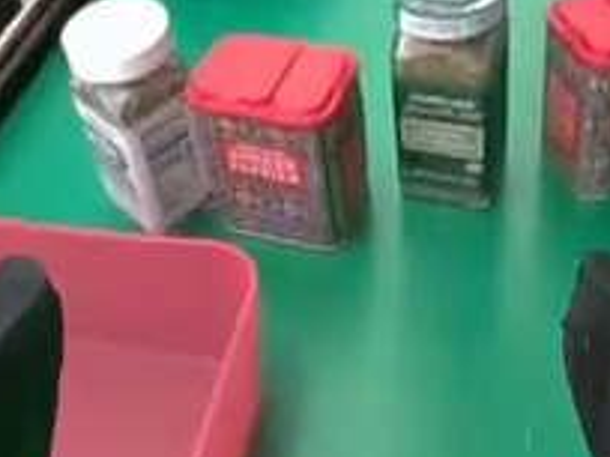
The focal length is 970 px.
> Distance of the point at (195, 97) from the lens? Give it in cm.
Close to 40.9cm.
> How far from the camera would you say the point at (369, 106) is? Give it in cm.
Maybe 51.7cm.
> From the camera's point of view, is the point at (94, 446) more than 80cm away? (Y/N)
N
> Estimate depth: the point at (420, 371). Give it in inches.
It's 15.9in away.
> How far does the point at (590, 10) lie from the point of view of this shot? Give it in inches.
It's about 16.2in away.
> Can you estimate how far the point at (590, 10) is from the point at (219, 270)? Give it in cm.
19.1cm
